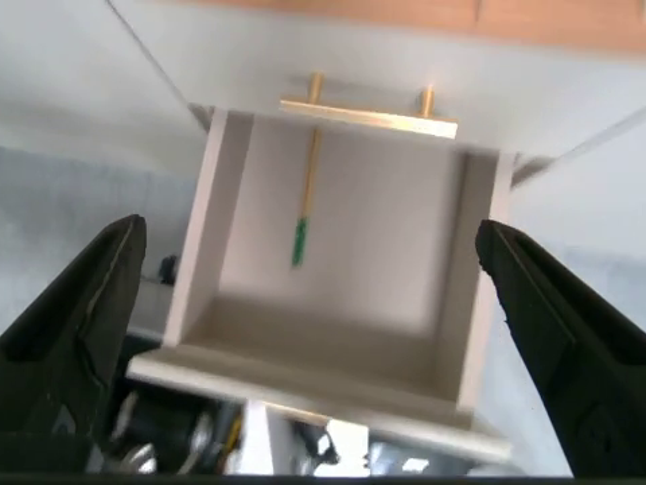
### What is the distance between the camera and the spot at pixel (x=474, y=332)? Give it in centimeters. Answer in JSON.
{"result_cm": 50.5}

### What is the distance between the camera and the spot at pixel (x=253, y=239)? Give it in centimeters. Answer in JSON.
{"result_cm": 65.2}

### What is the distance between the camera and the green-tipped chopstick located at (x=306, y=204)? Give it in centimeters. Answer in JSON.
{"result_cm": 65.5}

### What is the distance between the camera and the spot at pixel (x=354, y=185)? Give it in centimeters. Answer in JSON.
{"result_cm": 65.8}

### What is the distance between the camera and the spot at pixel (x=210, y=217)? Give it in centimeters. Answer in JSON.
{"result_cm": 54.4}

